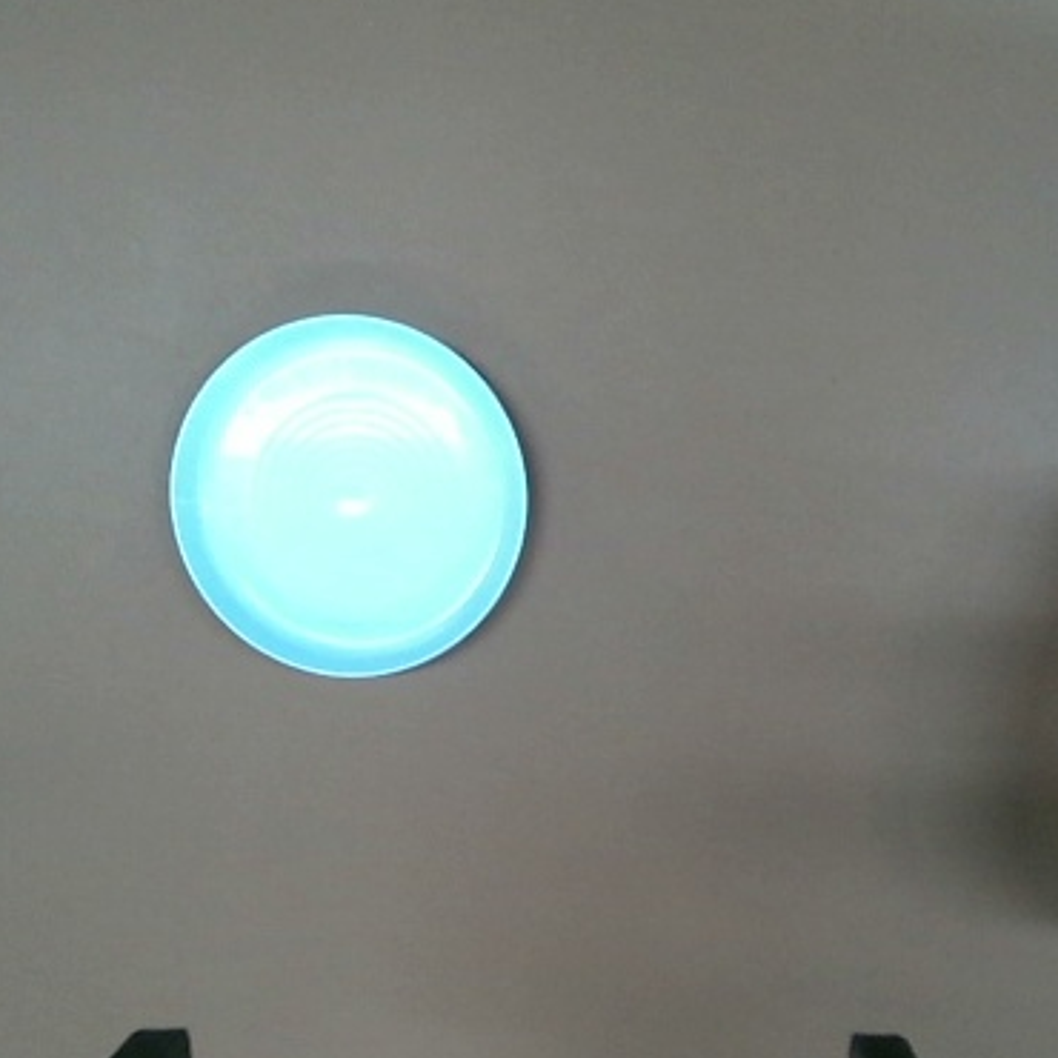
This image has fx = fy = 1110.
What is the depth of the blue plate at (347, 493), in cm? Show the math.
Physical span ≈ 18.5 cm
Opposite edges: (350, 315), (350, 676)
Span in the image = 676 - 315 = 361 px
Depth = focal length × physical span / span in the image = 1110 × 18.5 / 361 = 56.9 cm
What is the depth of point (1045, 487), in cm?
58.5
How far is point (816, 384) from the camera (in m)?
0.578
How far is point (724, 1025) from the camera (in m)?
0.635
